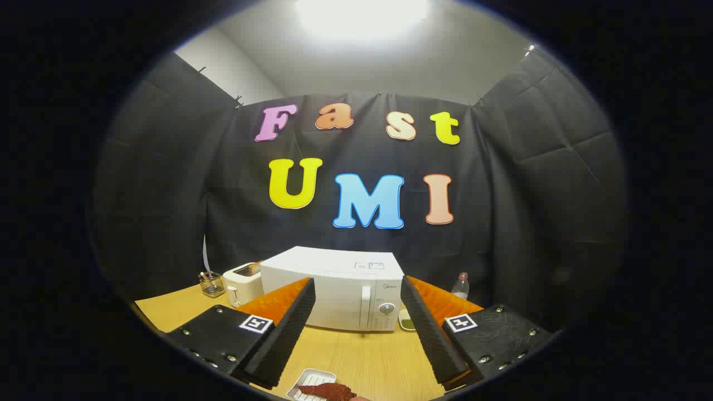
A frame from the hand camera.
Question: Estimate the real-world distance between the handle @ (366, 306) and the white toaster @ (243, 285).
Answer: Somewhere around 377 millimeters.

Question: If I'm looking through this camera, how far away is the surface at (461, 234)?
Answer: 832 millimeters, roughly.

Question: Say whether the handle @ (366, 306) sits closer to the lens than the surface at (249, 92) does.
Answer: yes

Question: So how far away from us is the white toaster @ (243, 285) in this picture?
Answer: Somewhere near 424 millimeters.

